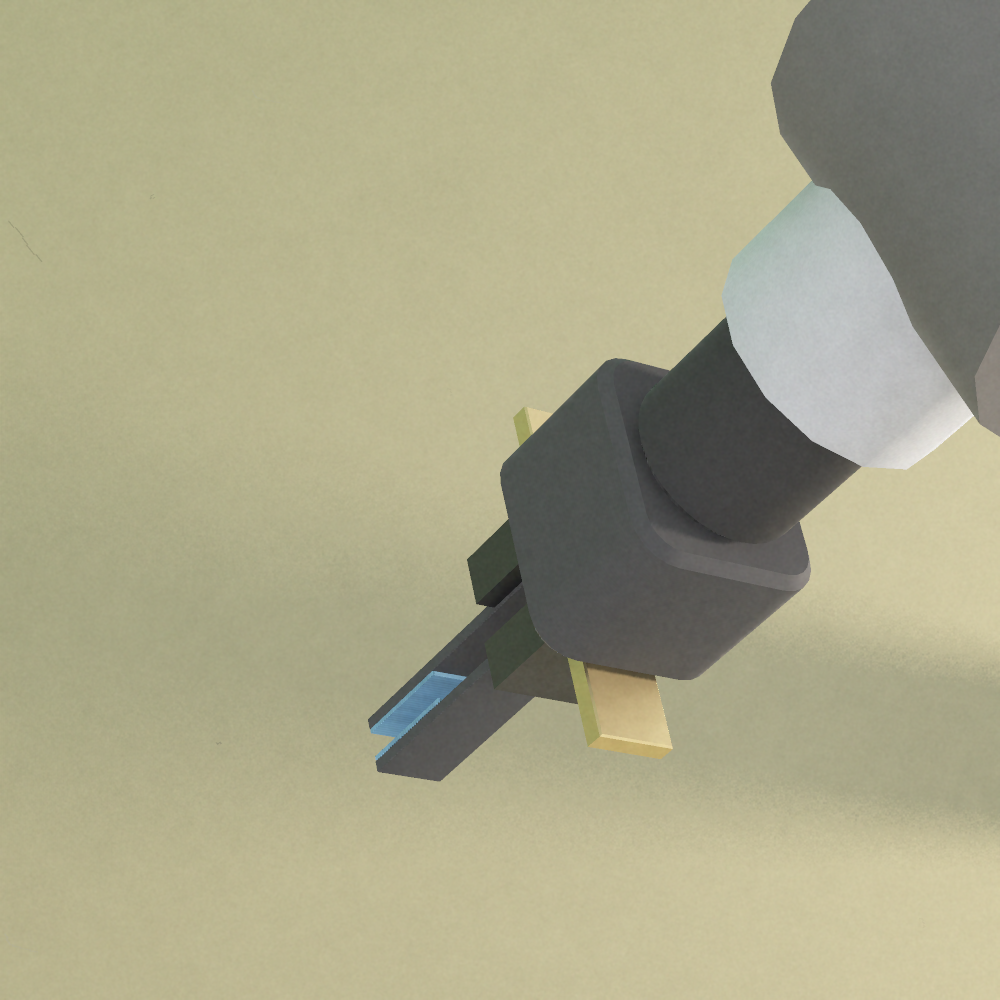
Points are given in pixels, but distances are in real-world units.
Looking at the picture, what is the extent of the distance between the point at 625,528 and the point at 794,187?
65.1cm

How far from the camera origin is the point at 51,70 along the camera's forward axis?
53.55 inches

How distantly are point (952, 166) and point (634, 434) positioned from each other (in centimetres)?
12.6

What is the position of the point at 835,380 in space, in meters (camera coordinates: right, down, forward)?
(0.072, -0.026, 0.652)

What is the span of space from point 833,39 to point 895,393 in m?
0.077

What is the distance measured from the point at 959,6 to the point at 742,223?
0.693 meters

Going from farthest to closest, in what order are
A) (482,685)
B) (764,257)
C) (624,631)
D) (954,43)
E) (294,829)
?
(294,829) → (482,685) → (624,631) → (764,257) → (954,43)

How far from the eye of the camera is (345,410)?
49.16 inches

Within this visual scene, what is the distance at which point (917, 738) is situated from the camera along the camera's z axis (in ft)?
3.799

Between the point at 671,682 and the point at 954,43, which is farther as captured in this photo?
the point at 671,682

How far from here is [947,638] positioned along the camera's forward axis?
1185mm

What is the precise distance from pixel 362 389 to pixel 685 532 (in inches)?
22.44

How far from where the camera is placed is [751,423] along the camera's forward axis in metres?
0.676

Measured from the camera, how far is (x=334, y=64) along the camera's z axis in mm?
1363

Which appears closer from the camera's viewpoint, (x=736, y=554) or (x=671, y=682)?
(x=736, y=554)

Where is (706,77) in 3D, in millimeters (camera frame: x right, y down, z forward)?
(92, -189, 1360)

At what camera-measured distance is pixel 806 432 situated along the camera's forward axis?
0.662 meters

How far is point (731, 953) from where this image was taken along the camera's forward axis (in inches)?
43.47

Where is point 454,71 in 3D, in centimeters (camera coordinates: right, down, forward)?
(-2.0, -19.2, 136.1)

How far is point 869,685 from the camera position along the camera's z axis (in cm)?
117.2

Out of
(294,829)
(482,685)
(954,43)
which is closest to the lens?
(954,43)

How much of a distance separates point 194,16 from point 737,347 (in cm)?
76.3

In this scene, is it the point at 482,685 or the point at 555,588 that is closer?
the point at 555,588
